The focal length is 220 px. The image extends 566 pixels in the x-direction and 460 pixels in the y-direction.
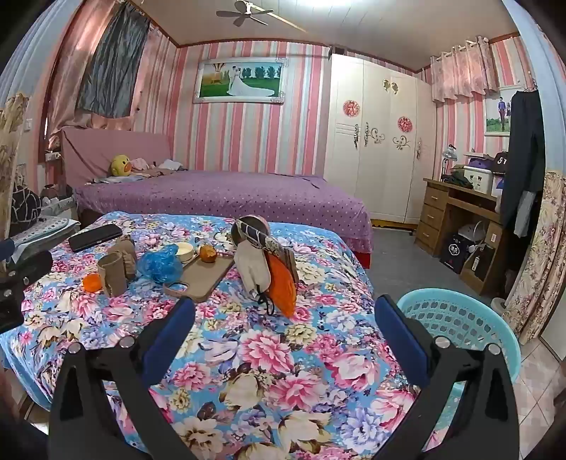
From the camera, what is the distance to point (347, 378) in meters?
0.177

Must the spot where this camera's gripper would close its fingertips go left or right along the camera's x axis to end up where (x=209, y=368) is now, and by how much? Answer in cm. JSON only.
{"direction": "left", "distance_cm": 7.5}

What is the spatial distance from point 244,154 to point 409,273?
99.68 inches

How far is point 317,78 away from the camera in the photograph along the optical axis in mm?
2543

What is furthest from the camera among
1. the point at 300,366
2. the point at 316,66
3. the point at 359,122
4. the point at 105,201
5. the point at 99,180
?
the point at 316,66

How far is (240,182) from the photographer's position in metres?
1.595

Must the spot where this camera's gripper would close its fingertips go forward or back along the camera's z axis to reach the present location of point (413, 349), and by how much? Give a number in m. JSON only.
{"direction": "back", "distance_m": 0.065}

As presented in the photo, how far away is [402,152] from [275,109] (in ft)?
5.918

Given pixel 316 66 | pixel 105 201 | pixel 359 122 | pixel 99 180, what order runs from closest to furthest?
1. pixel 105 201
2. pixel 99 180
3. pixel 359 122
4. pixel 316 66

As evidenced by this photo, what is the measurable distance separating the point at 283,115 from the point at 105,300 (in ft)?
10.036

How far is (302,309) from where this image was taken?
0.279 meters

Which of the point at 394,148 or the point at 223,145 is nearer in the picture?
the point at 394,148

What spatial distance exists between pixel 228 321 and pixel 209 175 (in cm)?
200.7

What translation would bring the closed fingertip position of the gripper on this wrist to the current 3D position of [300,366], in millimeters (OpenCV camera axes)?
(17, 102, 66)

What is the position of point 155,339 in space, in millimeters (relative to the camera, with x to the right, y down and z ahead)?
(-49, 41, 66)

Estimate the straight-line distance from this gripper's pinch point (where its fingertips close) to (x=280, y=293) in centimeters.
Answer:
15.3

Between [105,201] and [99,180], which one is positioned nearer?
[105,201]

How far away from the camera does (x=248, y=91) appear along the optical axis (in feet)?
8.498

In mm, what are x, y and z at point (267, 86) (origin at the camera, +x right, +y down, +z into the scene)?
(-219, -2059, 2569)

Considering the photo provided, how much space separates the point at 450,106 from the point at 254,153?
2.851 meters

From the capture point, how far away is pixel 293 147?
9.482ft

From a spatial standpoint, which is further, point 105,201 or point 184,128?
point 184,128

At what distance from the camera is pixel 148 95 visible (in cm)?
204.0

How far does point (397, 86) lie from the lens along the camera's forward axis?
205.2 cm

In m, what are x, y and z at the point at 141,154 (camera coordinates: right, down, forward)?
(-1.688, -0.928, 2.076)

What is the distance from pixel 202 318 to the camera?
24.5cm

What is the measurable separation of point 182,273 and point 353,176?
96.43 inches
